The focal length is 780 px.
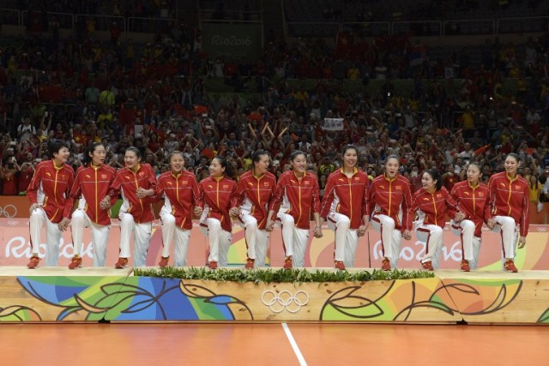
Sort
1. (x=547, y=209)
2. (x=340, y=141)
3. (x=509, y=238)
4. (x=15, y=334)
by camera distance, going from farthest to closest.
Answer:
(x=340, y=141), (x=547, y=209), (x=509, y=238), (x=15, y=334)

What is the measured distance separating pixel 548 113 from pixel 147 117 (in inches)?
542

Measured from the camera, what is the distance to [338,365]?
8656 mm

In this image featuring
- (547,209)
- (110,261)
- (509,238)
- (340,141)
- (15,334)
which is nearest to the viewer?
(15,334)

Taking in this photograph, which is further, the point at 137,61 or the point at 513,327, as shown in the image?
the point at 137,61

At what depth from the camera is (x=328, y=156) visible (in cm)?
2169

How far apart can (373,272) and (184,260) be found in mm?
3294

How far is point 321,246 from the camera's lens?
16.0 meters

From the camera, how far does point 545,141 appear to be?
2445 centimetres

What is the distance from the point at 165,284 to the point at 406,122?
16475mm

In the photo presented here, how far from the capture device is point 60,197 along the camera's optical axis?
495 inches

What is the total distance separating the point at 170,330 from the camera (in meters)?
10.6

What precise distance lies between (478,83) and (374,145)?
24.8ft

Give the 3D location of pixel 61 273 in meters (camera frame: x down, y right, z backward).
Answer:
(1.28, -3.01, -11.06)

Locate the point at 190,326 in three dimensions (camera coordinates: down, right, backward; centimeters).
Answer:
(200, -118, -1092)

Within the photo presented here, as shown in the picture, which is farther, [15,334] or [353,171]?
[353,171]

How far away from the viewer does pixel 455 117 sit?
2764 cm

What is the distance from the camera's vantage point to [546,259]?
16.3m

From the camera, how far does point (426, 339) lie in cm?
1025

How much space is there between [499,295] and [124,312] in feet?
17.5

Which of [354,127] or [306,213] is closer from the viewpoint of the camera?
[306,213]

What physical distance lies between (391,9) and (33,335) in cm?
2577

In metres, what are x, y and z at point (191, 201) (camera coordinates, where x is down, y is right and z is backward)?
(0.31, -1.36, -12.90)
